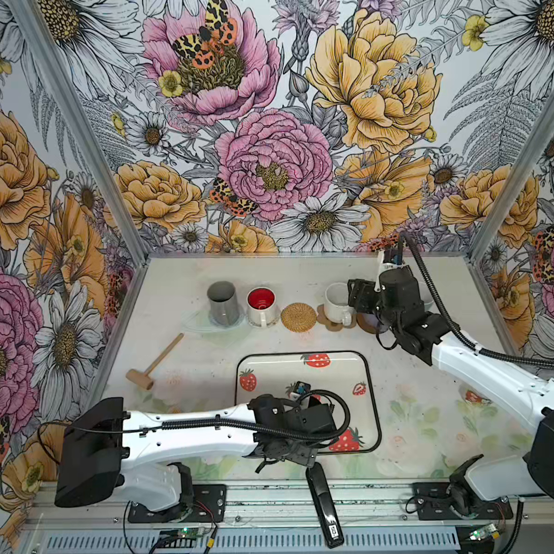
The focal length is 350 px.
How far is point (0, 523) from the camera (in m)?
0.68
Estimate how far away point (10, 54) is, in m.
0.71
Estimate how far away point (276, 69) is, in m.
0.84
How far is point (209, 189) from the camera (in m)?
1.09
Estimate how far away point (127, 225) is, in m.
1.16
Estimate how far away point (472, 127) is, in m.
0.95
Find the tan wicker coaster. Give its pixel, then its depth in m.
(299, 317), 1.071 m
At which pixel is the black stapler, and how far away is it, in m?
(330, 522), 0.695 m
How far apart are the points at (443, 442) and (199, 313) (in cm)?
75.8
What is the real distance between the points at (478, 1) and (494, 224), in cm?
63.9
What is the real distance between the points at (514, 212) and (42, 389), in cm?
135.0
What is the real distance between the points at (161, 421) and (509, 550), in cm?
72.3
